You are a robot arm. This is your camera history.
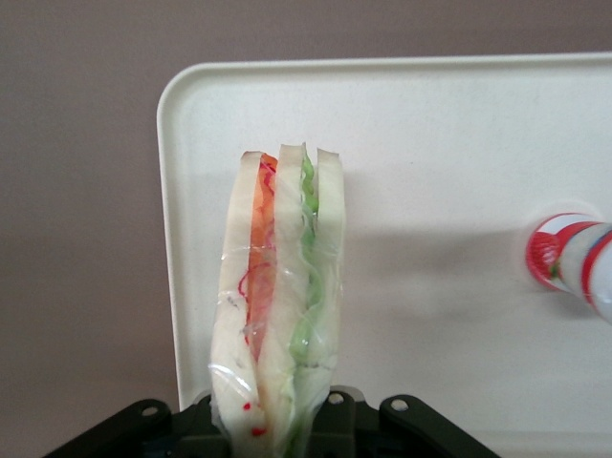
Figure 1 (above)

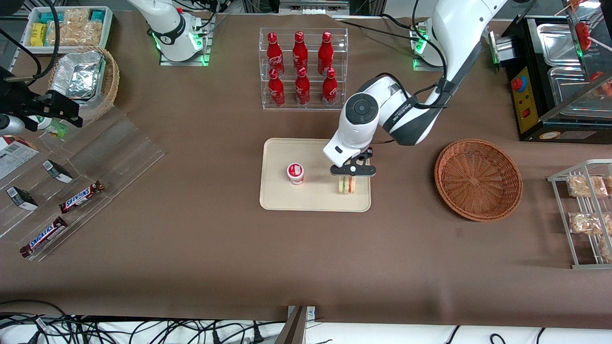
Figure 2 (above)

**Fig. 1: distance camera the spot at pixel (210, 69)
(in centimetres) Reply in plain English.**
The estimated depth of the spot at pixel (210, 69) from the camera is 22.8 cm.

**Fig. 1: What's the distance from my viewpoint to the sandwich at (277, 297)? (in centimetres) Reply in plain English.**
Relative to the camera, the sandwich at (277, 297) sits at a depth of 12.4 cm.

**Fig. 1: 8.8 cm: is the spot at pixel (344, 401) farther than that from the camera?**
Yes

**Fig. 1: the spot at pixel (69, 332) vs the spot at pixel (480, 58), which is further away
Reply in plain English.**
Between the spot at pixel (69, 332) and the spot at pixel (480, 58), the object deeper in the scene is the spot at pixel (69, 332).

